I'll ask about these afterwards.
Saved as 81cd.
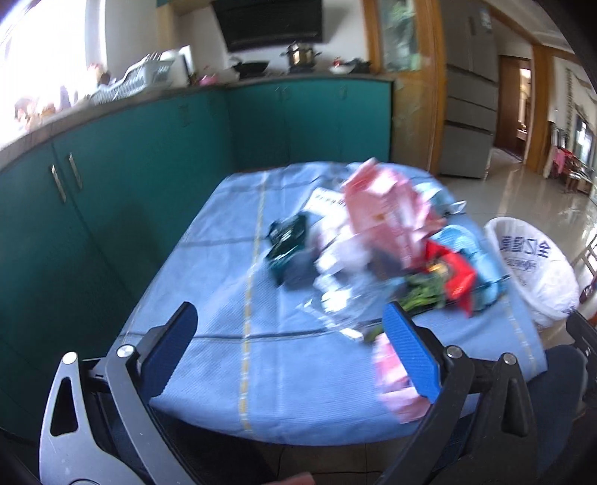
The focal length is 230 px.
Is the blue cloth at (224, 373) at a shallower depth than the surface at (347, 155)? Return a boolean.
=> True
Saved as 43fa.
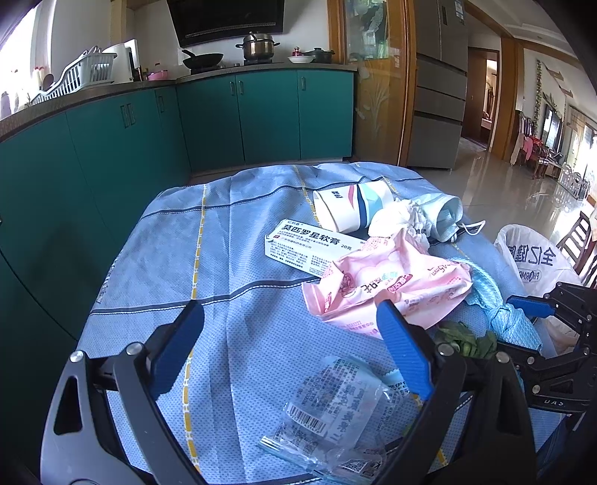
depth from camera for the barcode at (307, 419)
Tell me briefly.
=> Maybe 9.7 cm.
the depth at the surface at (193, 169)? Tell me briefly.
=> Maybe 162.6 cm.
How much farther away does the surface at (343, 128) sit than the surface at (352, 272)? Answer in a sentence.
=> I'd say 142.1 cm.
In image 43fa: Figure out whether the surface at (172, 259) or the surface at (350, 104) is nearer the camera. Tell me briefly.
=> Going with the surface at (172, 259).
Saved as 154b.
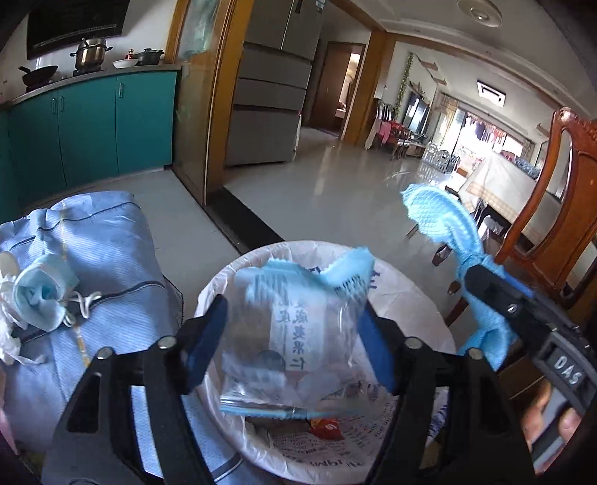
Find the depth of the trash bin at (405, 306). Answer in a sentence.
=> The camera is 27.5 cm from the trash bin at (405, 306).
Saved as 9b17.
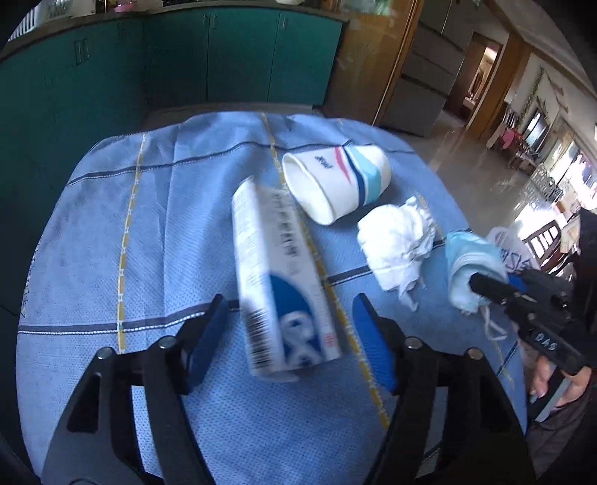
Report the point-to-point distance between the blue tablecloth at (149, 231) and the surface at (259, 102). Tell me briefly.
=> Around 160.0 cm.
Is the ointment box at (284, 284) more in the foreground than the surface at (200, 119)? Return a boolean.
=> True
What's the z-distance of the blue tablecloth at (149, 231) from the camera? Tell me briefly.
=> Approximately 16.7 cm.
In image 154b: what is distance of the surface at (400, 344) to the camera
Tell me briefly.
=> Roughly 7.4 cm.
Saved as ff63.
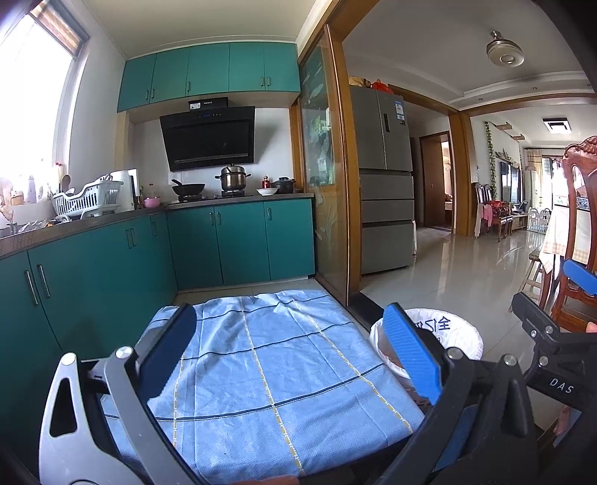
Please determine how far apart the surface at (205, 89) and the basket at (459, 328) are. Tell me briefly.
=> Straight line: 240.2 cm.
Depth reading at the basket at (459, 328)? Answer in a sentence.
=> The camera is 44.3 cm from the basket at (459, 328).
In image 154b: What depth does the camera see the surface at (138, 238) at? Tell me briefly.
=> Somewhere near 22.6 cm.
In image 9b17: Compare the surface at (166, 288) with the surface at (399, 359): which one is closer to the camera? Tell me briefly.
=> Looks like the surface at (399, 359).
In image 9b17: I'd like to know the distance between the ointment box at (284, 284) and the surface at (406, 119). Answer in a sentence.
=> They're about 203.0 cm apart.
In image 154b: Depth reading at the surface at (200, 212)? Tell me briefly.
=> Close to 118.4 cm.
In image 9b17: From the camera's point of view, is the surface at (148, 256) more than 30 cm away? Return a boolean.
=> False
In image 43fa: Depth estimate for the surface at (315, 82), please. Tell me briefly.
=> Roughly 135.0 cm from the viewpoint.
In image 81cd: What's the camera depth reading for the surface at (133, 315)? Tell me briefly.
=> Estimated at 24.4 cm.
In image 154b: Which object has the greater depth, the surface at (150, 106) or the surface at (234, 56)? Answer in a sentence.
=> I'd go with the surface at (150, 106).
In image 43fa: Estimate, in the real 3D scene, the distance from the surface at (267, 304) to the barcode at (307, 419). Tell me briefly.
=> Roughly 11.1 cm.
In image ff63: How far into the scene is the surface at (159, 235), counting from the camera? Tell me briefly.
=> 156.2 cm.
